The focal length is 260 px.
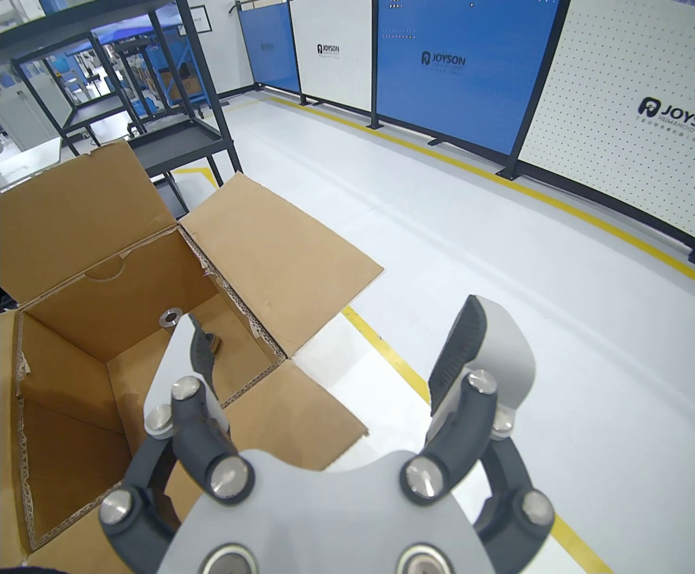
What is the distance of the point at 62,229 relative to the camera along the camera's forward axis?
29.2 cm

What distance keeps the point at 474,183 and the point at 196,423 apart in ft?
6.988

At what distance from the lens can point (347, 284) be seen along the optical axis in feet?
0.791

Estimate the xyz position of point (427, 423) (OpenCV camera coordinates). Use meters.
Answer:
(0.103, 0.162, 0.315)

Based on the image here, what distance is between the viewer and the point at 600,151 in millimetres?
1418

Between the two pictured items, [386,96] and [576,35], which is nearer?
[576,35]

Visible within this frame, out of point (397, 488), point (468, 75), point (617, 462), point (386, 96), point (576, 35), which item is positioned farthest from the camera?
point (386, 96)

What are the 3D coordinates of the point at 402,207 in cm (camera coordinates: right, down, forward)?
(39.0, -51.0, 166.2)

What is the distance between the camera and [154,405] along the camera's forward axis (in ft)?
0.265

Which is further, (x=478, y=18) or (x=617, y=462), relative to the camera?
(x=478, y=18)

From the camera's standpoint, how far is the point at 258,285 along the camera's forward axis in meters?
0.268

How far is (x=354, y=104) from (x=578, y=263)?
2513 millimetres

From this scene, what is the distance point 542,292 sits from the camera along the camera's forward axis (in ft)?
3.906

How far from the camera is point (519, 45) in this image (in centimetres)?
141.7

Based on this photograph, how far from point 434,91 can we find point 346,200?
4.110 feet

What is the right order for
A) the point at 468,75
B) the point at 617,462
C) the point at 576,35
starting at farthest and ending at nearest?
the point at 468,75, the point at 576,35, the point at 617,462

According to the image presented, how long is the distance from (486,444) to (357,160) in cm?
232.1

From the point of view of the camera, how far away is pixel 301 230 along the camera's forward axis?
0.951ft

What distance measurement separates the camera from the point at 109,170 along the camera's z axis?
298mm

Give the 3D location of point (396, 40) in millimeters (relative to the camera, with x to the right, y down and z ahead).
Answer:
(442, -2009, 1962)

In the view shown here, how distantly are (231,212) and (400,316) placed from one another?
912 millimetres

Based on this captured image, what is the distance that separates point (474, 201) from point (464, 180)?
0.893ft

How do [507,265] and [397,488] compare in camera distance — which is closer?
[397,488]
